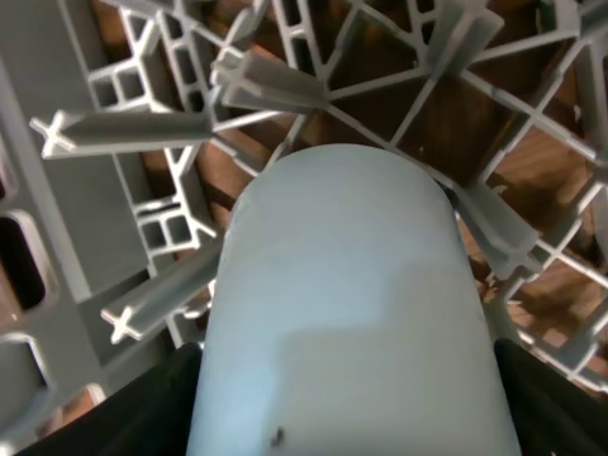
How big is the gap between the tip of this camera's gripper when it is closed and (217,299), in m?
0.033

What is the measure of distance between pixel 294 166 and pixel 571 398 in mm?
75

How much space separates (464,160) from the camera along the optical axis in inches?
6.67

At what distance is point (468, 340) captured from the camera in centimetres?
7.8

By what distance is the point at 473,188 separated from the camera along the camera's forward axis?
0.151 metres

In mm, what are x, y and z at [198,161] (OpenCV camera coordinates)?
(-49, -31, 198)

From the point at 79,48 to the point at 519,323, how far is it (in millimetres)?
234

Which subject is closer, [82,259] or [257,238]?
[257,238]

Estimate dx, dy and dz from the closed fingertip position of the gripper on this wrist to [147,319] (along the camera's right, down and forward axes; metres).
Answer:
(-0.053, -0.008, 0.029)

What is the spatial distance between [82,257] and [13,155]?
0.045 m

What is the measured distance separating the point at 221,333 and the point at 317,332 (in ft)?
0.076

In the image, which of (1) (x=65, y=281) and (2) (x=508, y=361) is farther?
(1) (x=65, y=281)

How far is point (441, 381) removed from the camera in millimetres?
69

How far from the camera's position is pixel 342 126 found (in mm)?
173

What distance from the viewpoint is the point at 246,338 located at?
80 millimetres

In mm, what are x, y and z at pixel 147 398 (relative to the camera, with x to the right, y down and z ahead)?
(-27, 29, 73)

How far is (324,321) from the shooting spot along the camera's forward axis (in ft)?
0.247

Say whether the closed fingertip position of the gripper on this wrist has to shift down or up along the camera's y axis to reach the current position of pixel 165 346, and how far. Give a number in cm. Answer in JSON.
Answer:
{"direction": "down", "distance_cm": 2.4}

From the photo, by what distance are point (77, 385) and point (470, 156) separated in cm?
17.9

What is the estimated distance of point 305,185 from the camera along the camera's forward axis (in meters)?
0.097

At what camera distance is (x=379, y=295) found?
0.252ft

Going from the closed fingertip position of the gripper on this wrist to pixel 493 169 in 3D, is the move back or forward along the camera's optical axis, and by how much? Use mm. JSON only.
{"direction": "forward", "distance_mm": 61}

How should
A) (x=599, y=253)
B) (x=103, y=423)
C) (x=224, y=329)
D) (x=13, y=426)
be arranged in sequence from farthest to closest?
(x=599, y=253)
(x=13, y=426)
(x=224, y=329)
(x=103, y=423)

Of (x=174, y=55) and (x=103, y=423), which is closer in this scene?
(x=103, y=423)

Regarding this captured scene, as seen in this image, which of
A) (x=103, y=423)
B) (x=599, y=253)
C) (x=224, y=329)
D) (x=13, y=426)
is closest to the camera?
(x=103, y=423)

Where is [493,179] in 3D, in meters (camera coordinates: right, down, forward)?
(0.081, -0.021, 0.169)

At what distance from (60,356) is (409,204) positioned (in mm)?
140
